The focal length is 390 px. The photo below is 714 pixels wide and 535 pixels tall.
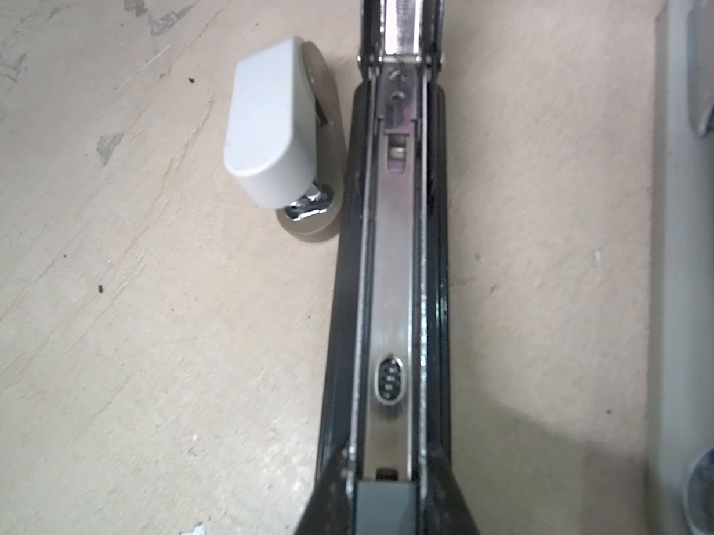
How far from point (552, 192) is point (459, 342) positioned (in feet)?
0.169

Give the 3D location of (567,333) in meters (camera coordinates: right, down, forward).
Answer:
(0.058, 0.017, 0.105)

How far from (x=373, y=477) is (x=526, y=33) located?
140 millimetres

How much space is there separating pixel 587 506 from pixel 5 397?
222mm

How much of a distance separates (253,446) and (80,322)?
0.325 ft

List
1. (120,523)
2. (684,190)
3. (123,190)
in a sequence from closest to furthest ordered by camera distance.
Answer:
(684,190), (120,523), (123,190)

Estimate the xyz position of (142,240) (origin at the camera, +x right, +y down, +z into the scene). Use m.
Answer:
(-0.091, -0.011, 0.175)

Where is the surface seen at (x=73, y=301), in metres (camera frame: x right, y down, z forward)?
(-0.122, 0.013, 0.181)

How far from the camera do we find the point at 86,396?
6.45 inches

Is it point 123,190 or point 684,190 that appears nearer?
point 684,190

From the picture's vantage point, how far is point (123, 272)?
0.174m

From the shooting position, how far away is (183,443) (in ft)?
0.465

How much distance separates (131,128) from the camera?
198mm

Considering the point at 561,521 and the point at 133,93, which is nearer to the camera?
the point at 561,521

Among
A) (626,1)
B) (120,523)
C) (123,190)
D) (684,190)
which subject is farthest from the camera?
(123,190)

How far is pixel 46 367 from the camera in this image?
176 millimetres

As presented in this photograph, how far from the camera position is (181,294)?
159 millimetres

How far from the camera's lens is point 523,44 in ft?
0.429

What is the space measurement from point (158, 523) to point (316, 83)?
0.483ft

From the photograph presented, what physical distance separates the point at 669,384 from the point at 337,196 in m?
0.105

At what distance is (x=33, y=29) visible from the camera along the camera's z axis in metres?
0.263

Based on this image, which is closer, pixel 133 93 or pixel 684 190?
pixel 684 190

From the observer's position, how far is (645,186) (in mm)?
106
